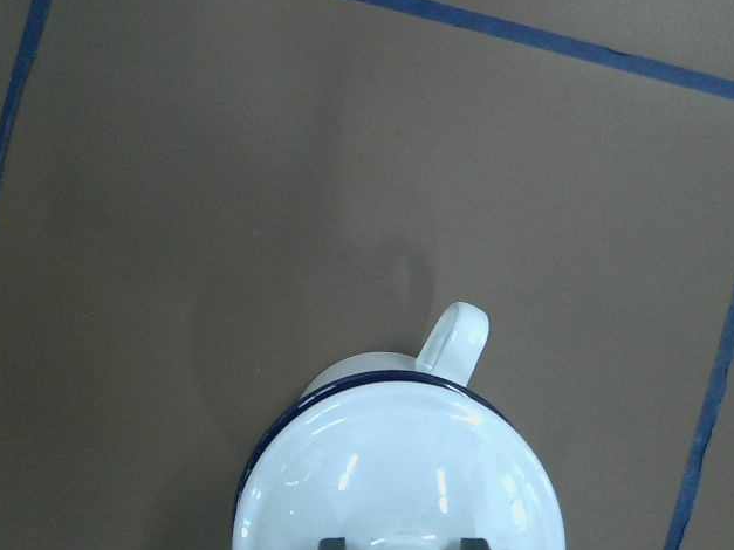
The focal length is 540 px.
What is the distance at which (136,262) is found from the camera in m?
0.289

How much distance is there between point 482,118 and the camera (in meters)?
0.290

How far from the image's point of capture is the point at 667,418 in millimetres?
292

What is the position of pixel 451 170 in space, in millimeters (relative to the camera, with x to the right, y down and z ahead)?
(45, -56, 290)

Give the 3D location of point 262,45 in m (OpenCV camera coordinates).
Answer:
(-0.055, -0.122, 0.289)

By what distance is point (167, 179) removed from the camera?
0.289m

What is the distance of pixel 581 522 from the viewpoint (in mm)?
292

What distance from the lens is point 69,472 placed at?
28.9 cm

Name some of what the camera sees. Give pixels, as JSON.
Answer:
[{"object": "white domed lid", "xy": [399, 474]}]

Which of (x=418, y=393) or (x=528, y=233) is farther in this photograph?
(x=528, y=233)

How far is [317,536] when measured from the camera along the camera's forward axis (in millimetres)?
173

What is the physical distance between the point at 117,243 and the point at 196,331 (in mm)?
63

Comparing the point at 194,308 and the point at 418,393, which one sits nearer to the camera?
the point at 418,393

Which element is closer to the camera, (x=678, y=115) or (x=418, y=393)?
(x=418, y=393)

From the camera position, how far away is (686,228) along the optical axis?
290mm

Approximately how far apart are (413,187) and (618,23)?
14.0 cm

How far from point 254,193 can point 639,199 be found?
0.205 m

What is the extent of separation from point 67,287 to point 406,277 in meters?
0.181
